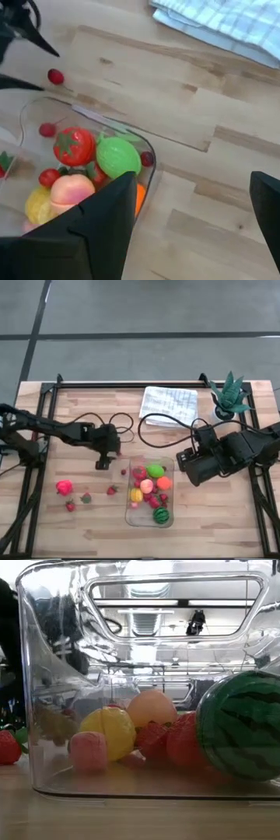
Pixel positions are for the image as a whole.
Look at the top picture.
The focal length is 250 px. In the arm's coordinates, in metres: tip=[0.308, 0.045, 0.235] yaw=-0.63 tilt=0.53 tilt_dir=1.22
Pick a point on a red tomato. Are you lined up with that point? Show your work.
Red tomato: at (74, 145)
Going straight down, the gripper lands at: (212, 178)
Gap right in the image ≈ -0.175 m
Gap up in the image ≈ 0.041 m
Image right, in the arm's axes = (cos(yaw), sin(yaw)) = (cos(-0.63), sin(-0.63)) = (0.808, -0.589)
Image up, in the arm's axes = (-sin(yaw), cos(yaw)) = (0.589, 0.808)
Move = gap right × image right + gap up × image up = -0.175 × (0.808, -0.589) + 0.041 × (0.589, 0.808) = (-0.117, 0.136) m
Goal = tip + move = (0.308, 0.045) + (-0.117, 0.136) = (0.191, 0.181) m
Distance to move = √((-0.117)² + 0.136²) = 0.179 m
Lined up (within 0.02 m)? 0.179 ≥ 0.02, so no
